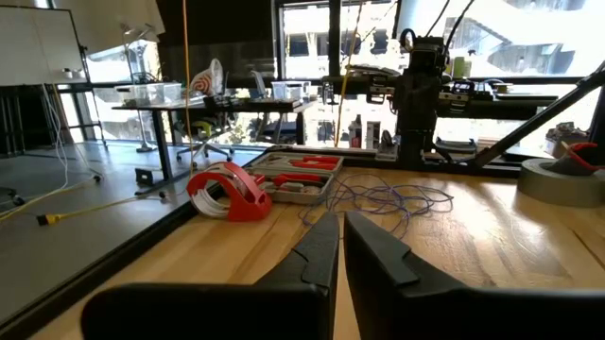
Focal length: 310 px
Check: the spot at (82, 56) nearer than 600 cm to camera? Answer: Yes.
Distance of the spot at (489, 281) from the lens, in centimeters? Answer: 36.0
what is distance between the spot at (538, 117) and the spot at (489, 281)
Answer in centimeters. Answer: 47.1
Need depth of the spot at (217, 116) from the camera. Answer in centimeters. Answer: 376.6
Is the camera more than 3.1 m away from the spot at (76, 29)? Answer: Yes.
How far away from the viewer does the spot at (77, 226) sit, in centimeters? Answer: 228.8
